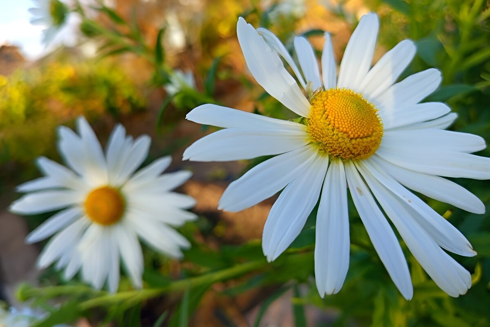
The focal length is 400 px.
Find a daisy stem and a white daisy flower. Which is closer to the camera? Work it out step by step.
Daisy stem: at (174, 285), depth: about 14.4 cm
White daisy flower: at (104, 206), depth: about 16.9 cm
Comparison: 14.4 < 16.9
Answer: daisy stem
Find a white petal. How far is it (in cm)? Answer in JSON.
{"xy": [379, 232], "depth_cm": 8.3}
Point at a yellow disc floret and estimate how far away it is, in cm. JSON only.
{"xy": [345, 124], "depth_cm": 9.4}
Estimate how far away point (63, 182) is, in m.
0.173
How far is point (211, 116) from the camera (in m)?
0.080
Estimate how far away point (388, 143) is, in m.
0.101
